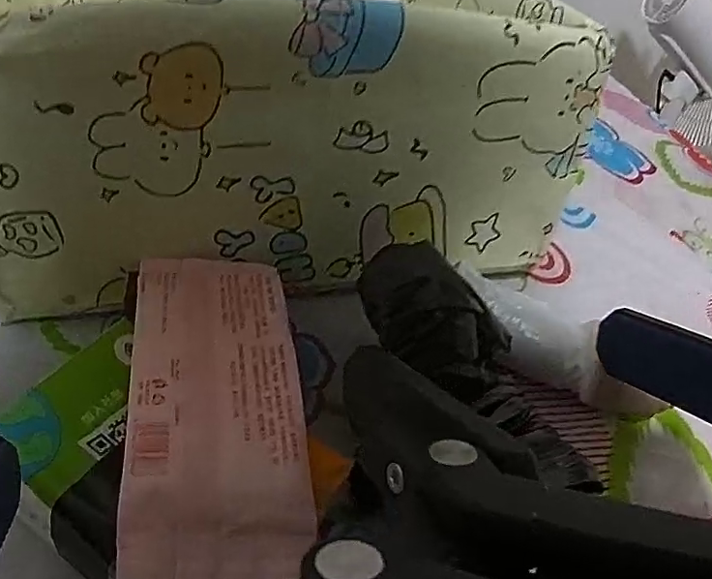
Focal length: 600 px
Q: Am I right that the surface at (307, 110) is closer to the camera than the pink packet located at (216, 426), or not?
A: no
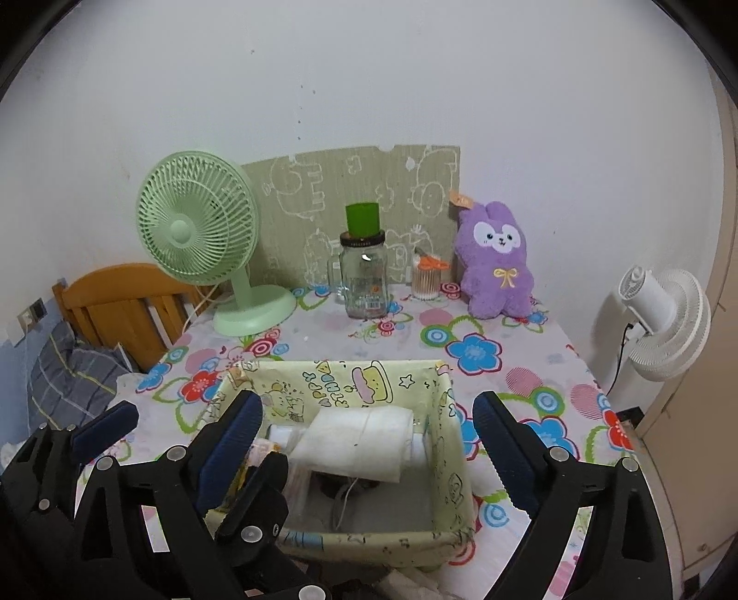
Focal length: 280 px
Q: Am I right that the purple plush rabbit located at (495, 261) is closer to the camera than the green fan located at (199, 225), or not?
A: no
